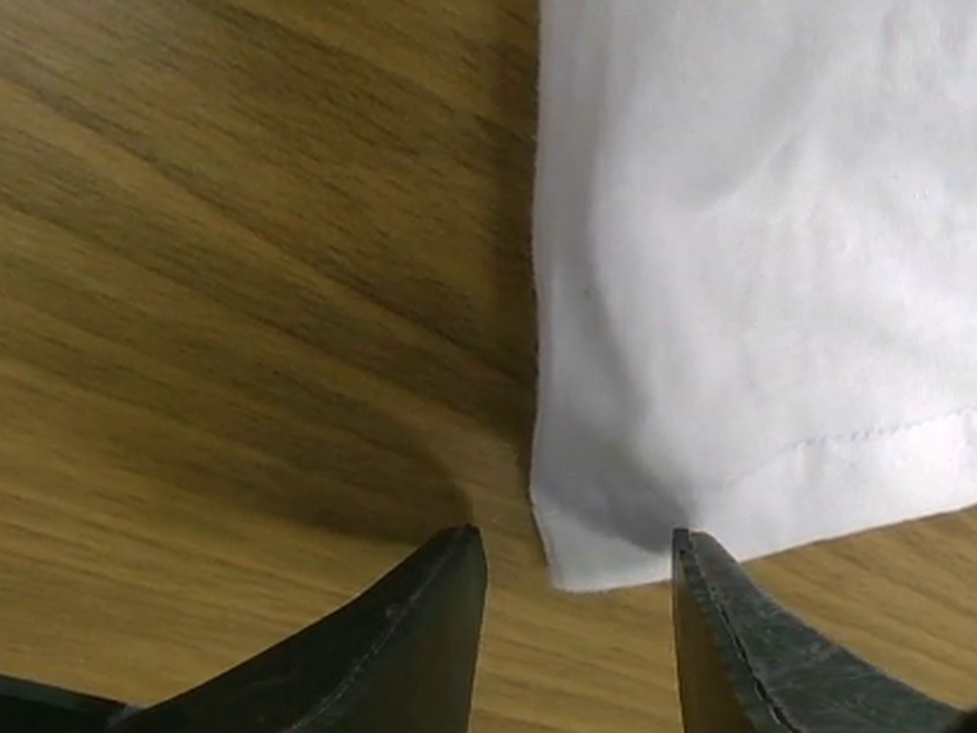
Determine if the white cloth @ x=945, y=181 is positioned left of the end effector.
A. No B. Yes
A
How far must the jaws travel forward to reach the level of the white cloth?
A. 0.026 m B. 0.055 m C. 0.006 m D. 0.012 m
A
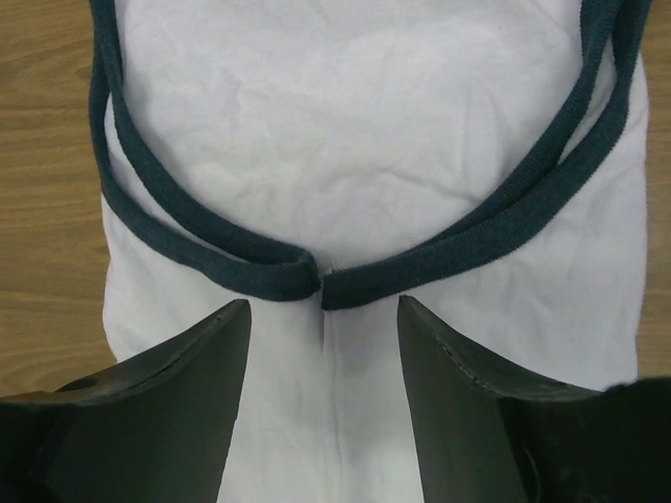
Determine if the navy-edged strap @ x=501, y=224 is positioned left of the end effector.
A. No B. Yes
A
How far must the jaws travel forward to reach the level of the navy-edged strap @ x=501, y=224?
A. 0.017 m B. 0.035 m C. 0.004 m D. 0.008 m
B
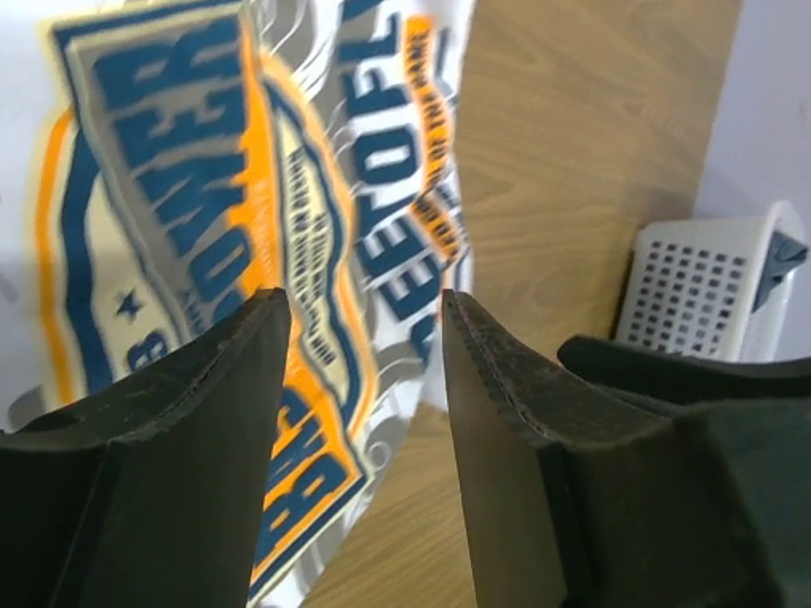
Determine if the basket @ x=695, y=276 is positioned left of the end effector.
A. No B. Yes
A
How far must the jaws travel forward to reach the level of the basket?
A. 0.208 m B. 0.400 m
A
